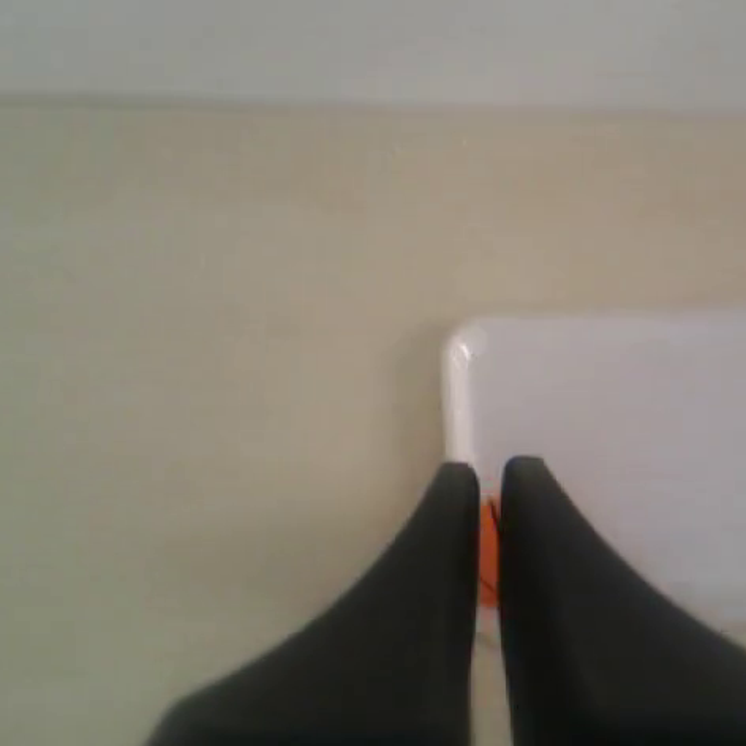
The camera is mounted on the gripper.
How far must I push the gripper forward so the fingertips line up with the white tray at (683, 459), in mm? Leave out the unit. 313
